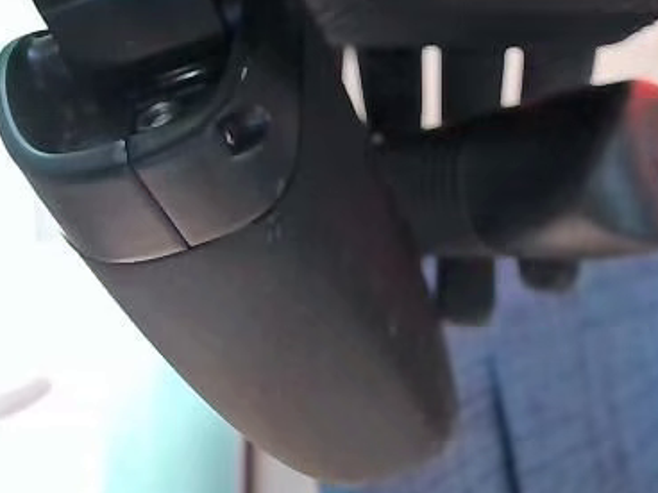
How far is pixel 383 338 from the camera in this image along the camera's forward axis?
0.242 ft

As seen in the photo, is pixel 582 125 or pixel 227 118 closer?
pixel 227 118

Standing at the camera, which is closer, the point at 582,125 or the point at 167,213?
the point at 167,213

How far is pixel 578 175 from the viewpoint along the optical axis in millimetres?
85

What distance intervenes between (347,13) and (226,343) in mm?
46

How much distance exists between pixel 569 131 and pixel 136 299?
73 mm

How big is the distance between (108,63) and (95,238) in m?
0.018

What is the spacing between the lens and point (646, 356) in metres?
0.308

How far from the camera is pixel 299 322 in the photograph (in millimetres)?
69

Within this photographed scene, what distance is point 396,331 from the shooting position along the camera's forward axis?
0.075m

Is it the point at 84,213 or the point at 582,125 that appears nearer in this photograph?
the point at 84,213

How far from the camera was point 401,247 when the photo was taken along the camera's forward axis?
0.236 feet

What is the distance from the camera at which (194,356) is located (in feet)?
0.239

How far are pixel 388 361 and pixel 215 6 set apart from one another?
50mm

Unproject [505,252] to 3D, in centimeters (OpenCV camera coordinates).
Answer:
(3.3, 0.1, 9.8)

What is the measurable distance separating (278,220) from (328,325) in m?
0.017

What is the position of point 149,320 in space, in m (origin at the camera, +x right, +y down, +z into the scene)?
(-0.021, 0.009, 0.069)

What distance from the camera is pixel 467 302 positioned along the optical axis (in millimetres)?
142

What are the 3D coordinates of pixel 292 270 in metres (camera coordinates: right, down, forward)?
(-0.004, 0.003, 0.063)

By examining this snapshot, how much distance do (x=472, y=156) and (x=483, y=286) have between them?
49 millimetres

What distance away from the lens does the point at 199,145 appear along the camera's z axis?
2.07 inches
